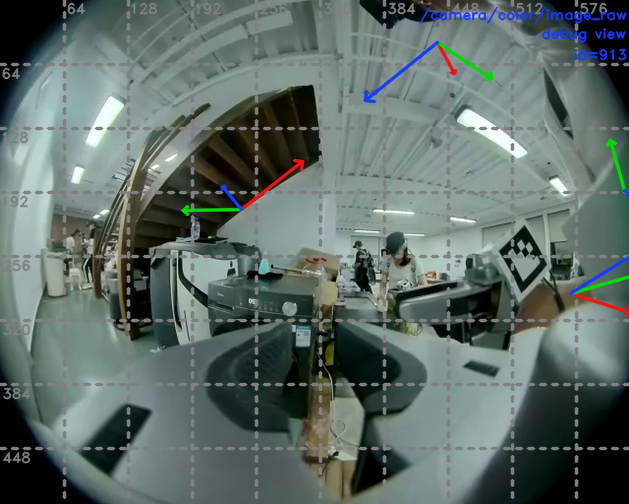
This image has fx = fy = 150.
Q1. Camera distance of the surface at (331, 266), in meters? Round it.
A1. 1.9 m.

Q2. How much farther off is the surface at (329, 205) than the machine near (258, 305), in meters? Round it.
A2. 1.9 m.

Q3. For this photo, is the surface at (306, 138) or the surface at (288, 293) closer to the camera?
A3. The surface at (288, 293).

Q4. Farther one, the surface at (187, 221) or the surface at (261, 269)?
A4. The surface at (187, 221).

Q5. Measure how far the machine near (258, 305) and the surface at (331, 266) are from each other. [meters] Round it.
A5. 1.4 m.

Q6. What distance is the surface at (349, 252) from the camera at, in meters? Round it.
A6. 5.4 m.

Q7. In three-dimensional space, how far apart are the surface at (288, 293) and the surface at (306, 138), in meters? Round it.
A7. 2.0 m.

